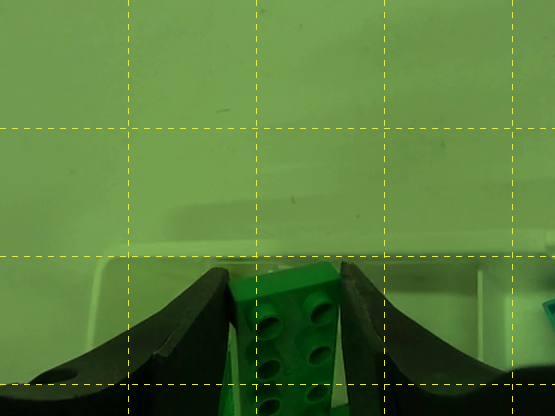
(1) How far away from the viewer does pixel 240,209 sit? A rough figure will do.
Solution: 287mm, roughly.
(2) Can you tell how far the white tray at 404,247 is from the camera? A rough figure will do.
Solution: That's 162mm.
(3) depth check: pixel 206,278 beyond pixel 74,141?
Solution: No.
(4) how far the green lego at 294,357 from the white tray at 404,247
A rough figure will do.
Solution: 49mm
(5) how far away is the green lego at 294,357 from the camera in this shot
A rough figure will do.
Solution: It's roughly 149mm from the lens.
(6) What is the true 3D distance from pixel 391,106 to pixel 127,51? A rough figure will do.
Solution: About 229mm, straight-line.
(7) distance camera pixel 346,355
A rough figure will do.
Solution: Somewhere near 126mm.
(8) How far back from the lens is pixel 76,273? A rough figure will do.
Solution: 364mm from the camera.
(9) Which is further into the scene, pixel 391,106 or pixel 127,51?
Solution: Farther: pixel 127,51
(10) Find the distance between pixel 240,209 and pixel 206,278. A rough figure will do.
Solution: About 153mm, straight-line.
